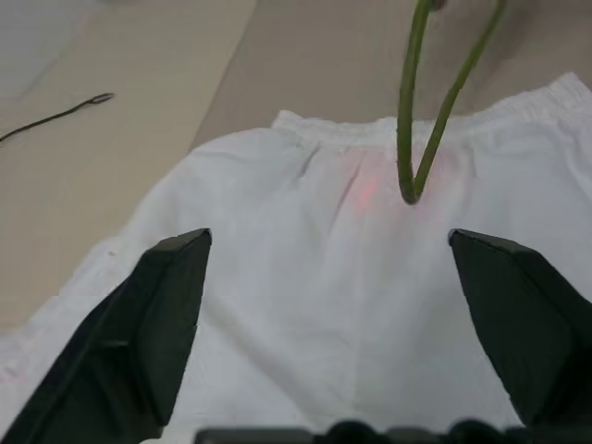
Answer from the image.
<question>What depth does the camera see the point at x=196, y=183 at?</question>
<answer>348 millimeters</answer>
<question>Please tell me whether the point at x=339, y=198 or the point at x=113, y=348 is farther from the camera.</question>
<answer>the point at x=339, y=198</answer>
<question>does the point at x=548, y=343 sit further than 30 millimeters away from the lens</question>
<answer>yes</answer>
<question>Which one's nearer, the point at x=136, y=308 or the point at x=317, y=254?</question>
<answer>the point at x=136, y=308</answer>
